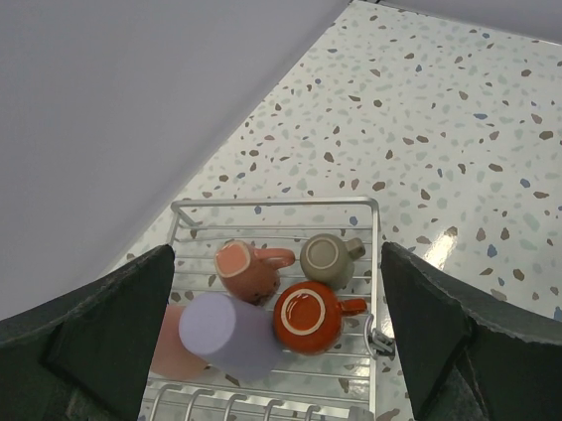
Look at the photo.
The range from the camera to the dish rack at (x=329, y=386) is 47.5 centimetres.
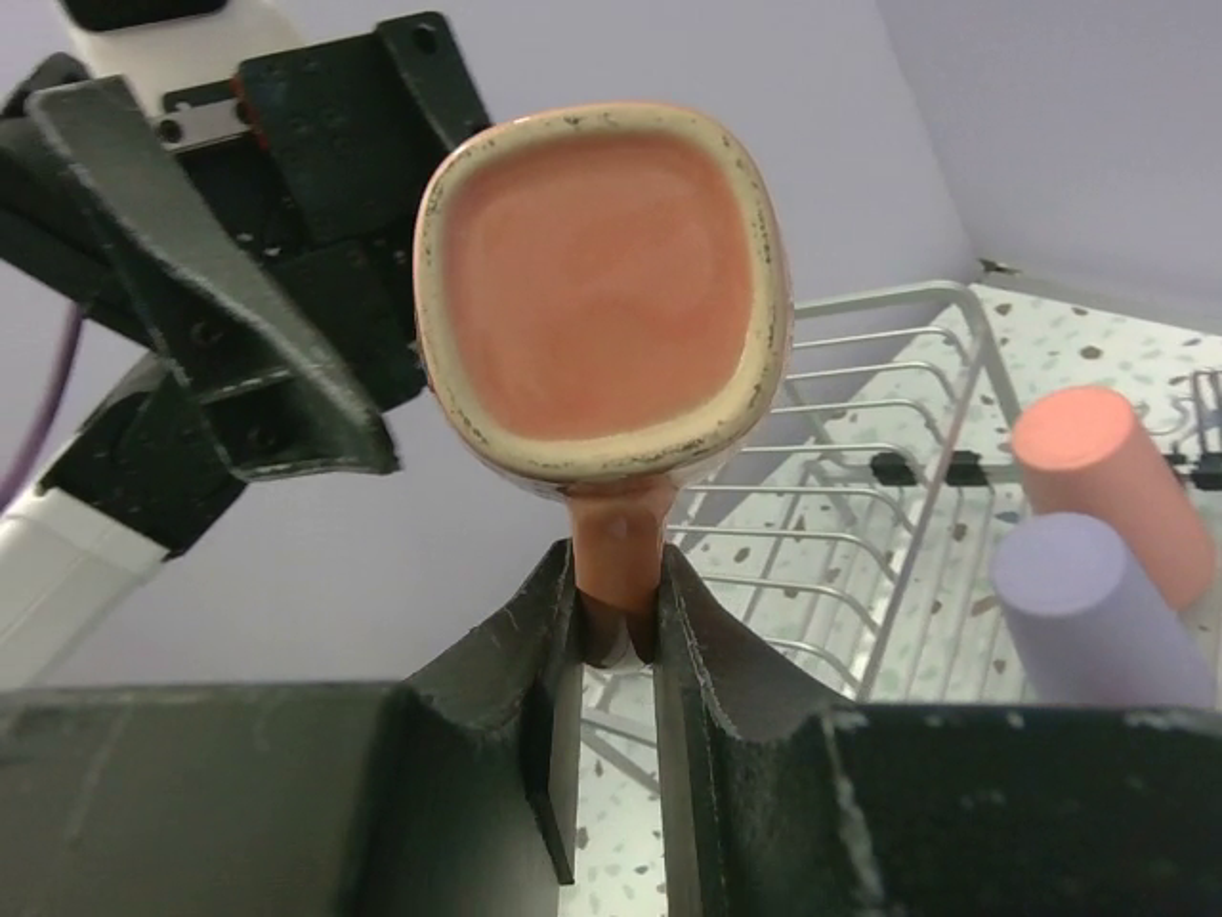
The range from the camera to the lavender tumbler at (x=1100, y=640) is 34.2 centimetres.
